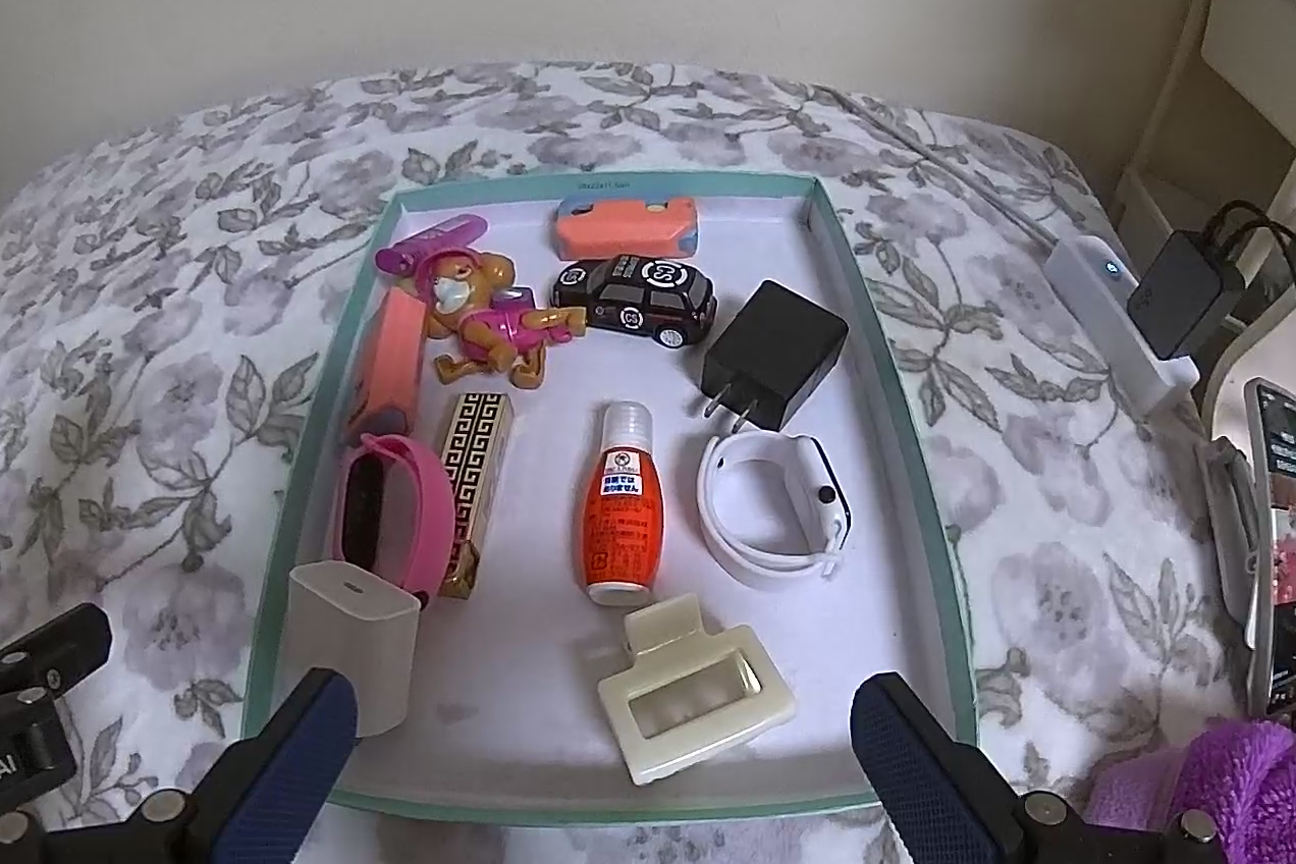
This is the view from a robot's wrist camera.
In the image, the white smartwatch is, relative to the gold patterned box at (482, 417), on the right.
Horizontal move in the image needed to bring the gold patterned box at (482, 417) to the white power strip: right.
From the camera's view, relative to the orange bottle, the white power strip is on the right.
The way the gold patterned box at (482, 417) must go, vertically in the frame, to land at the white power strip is up.
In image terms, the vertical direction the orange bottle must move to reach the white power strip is up.
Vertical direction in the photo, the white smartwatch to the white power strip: up.
